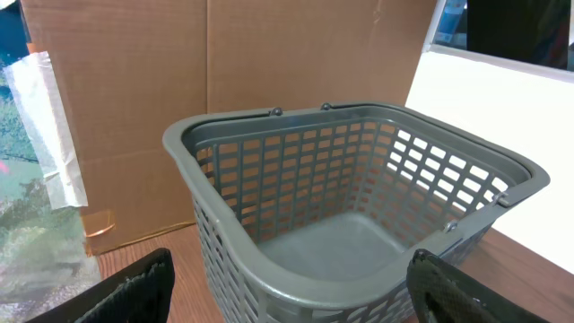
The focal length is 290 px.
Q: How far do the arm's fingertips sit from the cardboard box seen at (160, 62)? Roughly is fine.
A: about 41cm
